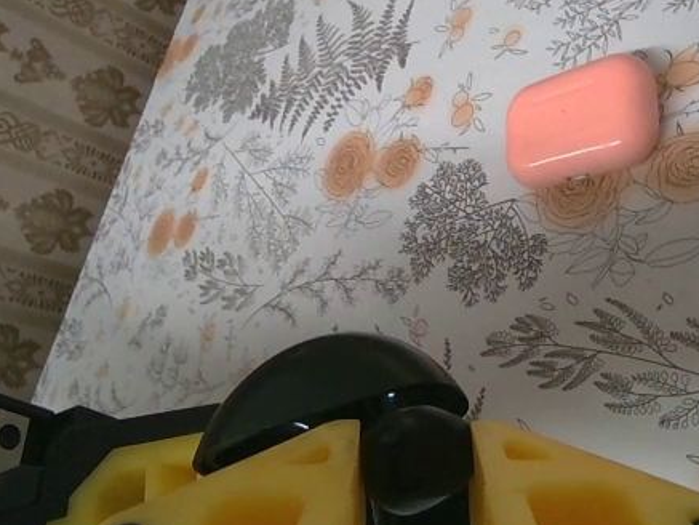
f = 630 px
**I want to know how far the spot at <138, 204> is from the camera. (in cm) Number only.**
55.9

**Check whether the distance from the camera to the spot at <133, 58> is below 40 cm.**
no

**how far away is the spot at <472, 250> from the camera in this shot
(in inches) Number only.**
10.3

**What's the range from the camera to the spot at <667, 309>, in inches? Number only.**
7.6

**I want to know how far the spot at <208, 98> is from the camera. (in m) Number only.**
0.521

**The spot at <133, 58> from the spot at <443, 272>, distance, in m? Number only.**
0.556

